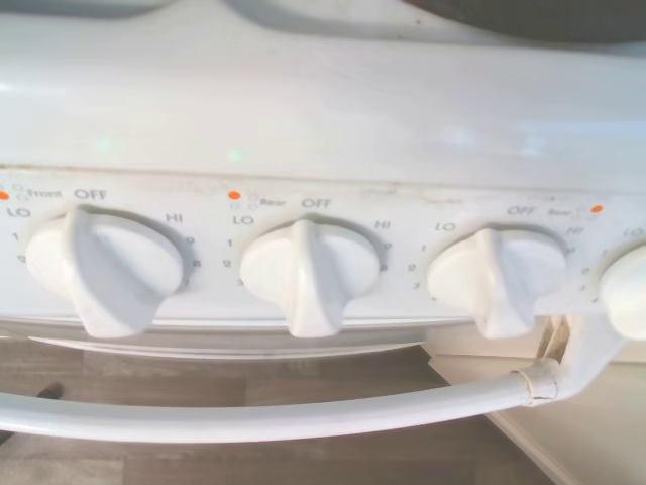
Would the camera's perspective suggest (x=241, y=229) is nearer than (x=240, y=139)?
No

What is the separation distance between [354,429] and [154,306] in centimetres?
12.7

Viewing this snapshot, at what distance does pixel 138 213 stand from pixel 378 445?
3.144 feet

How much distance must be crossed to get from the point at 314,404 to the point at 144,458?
2.701 ft

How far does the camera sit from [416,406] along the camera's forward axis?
305 millimetres

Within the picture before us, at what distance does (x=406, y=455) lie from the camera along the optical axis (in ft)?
3.533

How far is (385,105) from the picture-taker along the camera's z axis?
17.1cm

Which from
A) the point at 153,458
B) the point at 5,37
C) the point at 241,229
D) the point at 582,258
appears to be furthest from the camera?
the point at 153,458

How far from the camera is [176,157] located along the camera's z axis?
0.178 metres

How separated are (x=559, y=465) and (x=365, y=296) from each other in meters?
0.814

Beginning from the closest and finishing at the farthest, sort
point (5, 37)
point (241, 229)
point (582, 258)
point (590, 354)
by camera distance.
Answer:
point (5, 37)
point (241, 229)
point (582, 258)
point (590, 354)

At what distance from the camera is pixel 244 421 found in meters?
0.290

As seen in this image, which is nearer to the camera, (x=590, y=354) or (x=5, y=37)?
(x=5, y=37)

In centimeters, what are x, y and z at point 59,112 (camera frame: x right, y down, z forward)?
(-7.3, -3.6, 16.4)

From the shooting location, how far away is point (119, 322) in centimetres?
20.4

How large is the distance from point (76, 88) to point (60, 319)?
0.120 meters

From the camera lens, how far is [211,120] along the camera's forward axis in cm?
16.9

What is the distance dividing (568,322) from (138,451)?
2.898 ft

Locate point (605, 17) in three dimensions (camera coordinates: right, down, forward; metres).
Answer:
(0.083, -0.070, 0.186)

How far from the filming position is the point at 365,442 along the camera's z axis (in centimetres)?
107.1

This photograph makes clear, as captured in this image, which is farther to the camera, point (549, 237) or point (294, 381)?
point (294, 381)

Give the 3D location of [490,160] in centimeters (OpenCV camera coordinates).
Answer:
(4.8, -2.6, 18.6)

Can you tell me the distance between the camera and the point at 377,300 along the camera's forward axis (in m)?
0.250
